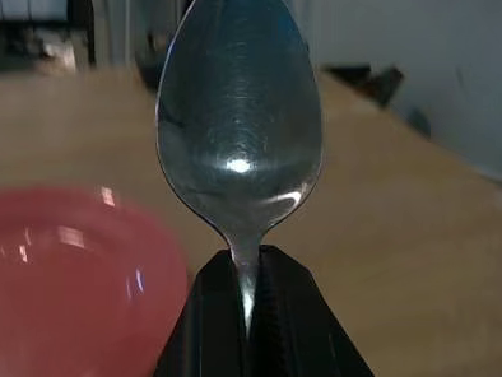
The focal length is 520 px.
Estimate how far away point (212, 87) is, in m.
0.122
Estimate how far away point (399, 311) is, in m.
0.289
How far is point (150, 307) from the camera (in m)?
0.272
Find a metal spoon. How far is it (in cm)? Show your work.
Position in the image: (238, 108)
Edge pixels: (157, 132), (321, 132)
Size in the image = 321 − 157 = 164 px
Physical size ≈ 3.9 cm
Depth = focal length × physical size / size in the image = 520 × 3.9 / 164 = 12.4 cm
